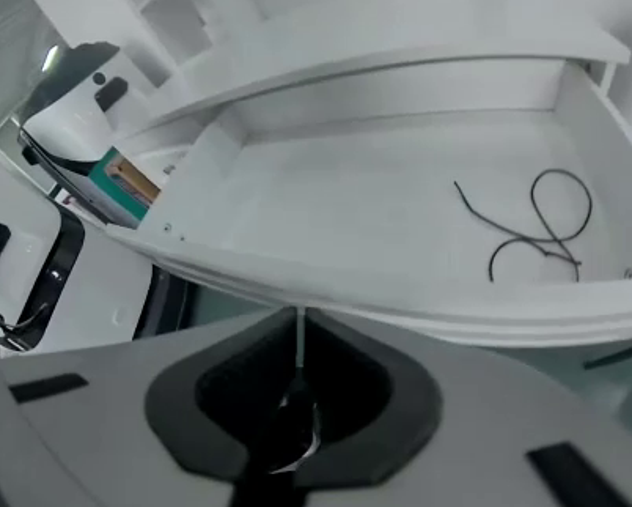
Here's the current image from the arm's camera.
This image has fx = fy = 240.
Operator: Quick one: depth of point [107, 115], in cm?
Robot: Looks like 62.6 cm.
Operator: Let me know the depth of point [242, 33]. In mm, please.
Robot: It's roughly 485 mm from the lens.
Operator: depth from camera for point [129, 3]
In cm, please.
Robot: 34.7 cm from the camera.
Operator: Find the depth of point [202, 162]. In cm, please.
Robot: Maybe 35.5 cm.
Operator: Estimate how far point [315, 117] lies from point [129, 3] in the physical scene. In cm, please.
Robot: Approximately 75.6 cm.
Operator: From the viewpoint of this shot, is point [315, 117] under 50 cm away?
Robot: yes
